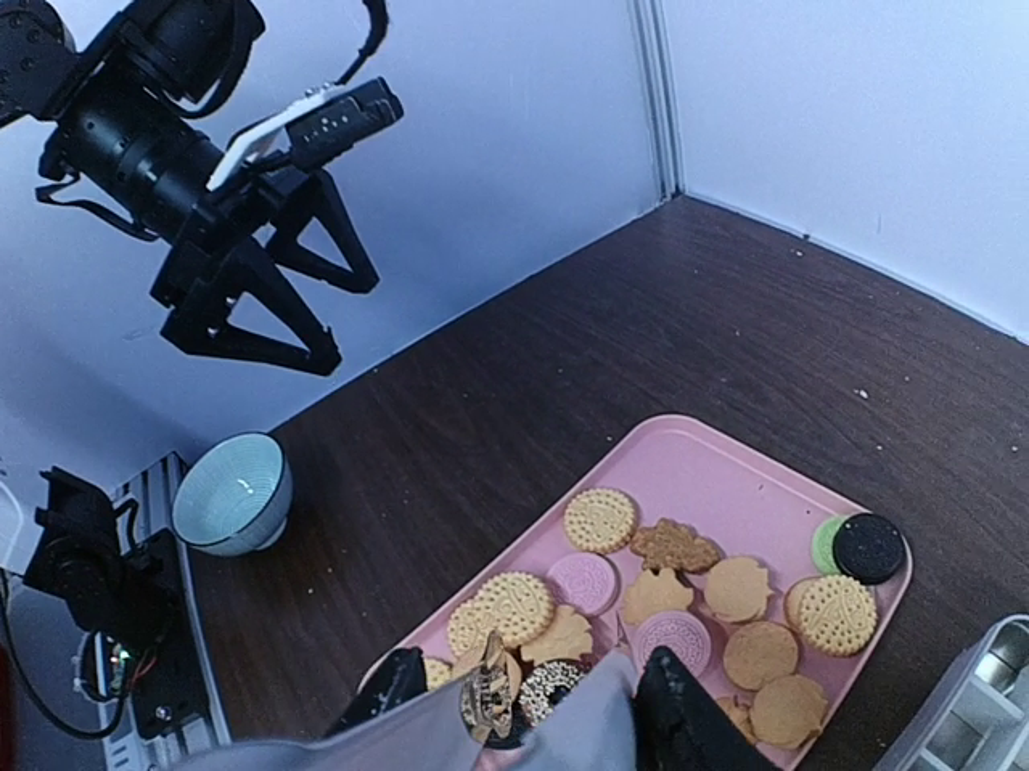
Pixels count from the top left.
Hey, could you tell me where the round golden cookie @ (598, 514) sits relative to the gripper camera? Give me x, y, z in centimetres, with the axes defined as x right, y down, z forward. (5.0, 8.7, 34.7)
